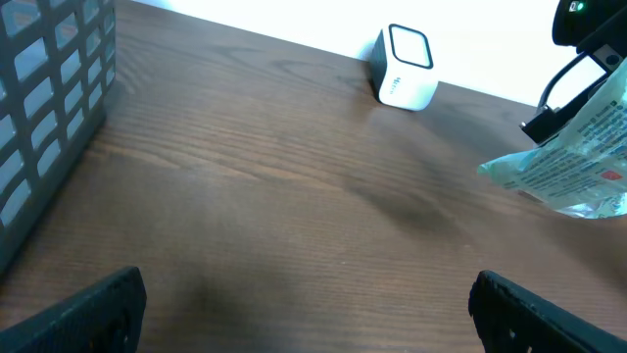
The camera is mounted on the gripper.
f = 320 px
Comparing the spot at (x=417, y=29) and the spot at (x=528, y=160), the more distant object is the spot at (x=417, y=29).
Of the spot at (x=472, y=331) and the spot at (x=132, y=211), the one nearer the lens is the spot at (x=472, y=331).
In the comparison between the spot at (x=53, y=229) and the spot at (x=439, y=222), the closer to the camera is the spot at (x=53, y=229).
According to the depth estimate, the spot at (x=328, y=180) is thirty-three centimetres from the camera.
